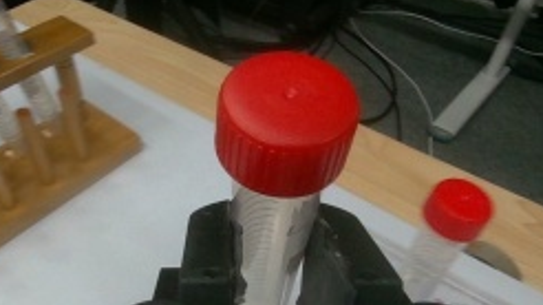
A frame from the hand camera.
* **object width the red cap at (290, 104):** 0.016 m
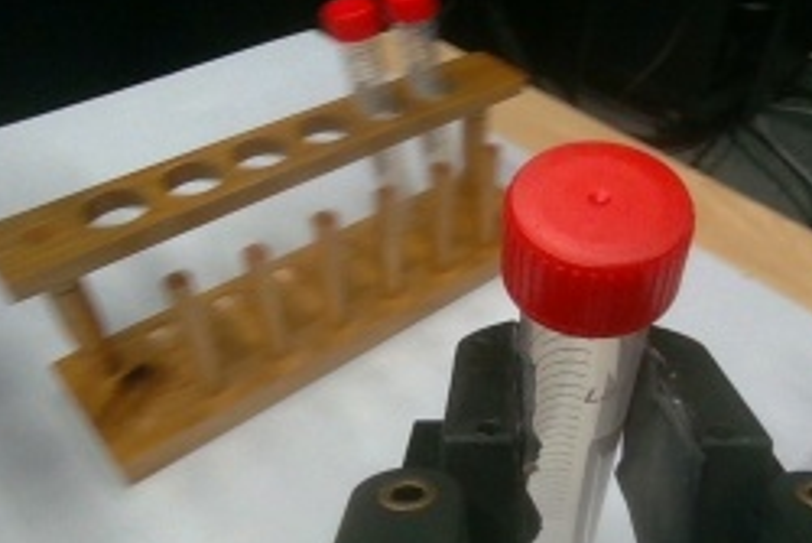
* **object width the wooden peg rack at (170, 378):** 0.103 m
